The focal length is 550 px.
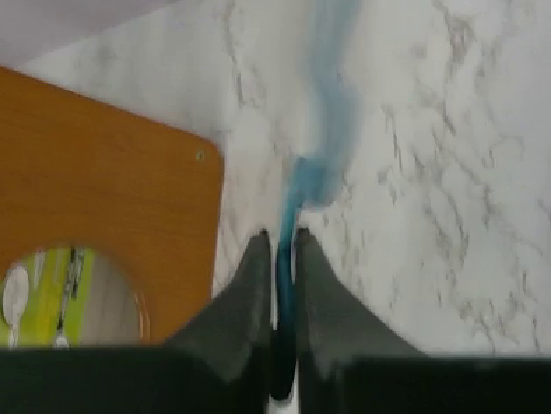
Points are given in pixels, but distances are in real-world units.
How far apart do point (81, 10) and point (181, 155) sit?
0.740ft

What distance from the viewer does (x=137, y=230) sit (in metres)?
0.299

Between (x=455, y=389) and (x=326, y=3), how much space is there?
31.5cm

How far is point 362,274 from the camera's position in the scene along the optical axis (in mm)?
269

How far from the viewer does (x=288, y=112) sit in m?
0.323

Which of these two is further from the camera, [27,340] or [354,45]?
[27,340]

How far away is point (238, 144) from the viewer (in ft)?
1.139

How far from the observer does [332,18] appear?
31.3cm

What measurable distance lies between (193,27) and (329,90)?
0.497ft

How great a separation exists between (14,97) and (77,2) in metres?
0.238

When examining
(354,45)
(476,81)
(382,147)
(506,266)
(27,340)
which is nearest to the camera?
(506,266)

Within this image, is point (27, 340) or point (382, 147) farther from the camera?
point (27, 340)

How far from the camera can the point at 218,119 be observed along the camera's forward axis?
36.5 centimetres

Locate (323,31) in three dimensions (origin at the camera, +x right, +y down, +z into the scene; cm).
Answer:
(2.9, -10.4, 31.6)

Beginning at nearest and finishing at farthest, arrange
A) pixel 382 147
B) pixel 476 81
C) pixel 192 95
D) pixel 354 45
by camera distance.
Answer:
pixel 476 81
pixel 382 147
pixel 354 45
pixel 192 95

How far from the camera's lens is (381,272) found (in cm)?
26.3

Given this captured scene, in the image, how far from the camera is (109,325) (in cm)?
31.0

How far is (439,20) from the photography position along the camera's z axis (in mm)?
265

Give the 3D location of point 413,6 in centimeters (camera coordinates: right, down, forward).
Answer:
(7.2, -10.5, 27.7)

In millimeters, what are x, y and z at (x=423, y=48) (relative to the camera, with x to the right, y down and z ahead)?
(75, -80, 269)

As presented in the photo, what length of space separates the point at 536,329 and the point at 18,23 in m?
0.501

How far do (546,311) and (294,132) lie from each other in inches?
6.49

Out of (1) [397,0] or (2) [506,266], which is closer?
(2) [506,266]
